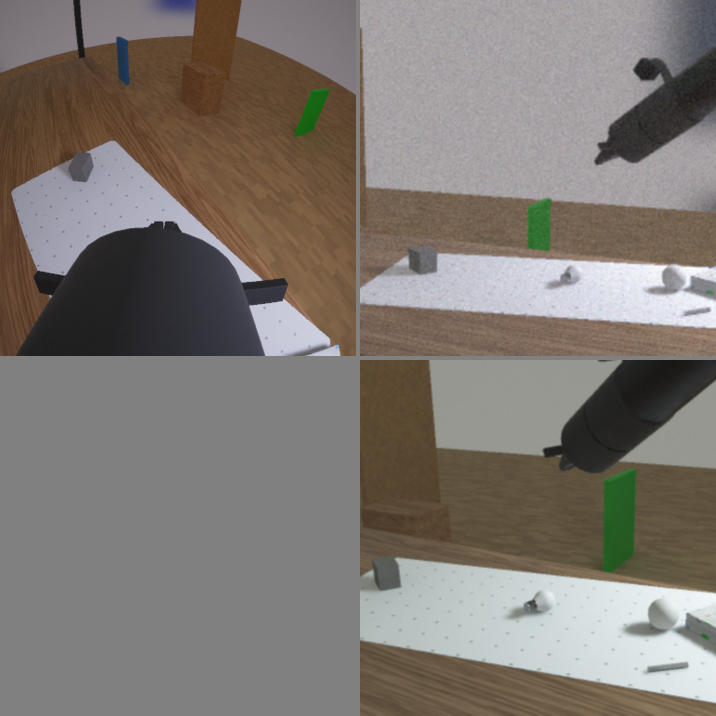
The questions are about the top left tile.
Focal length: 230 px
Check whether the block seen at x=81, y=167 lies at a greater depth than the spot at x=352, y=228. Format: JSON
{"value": false}
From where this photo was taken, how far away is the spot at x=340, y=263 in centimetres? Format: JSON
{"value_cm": 98.4}
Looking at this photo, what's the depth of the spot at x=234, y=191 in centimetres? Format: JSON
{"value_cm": 132.3}
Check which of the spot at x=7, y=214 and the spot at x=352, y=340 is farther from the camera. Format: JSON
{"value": "spot at x=352, y=340"}
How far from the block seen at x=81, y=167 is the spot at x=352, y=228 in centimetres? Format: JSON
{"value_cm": 155.3}
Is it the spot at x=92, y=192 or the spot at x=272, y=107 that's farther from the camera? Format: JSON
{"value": "spot at x=272, y=107"}
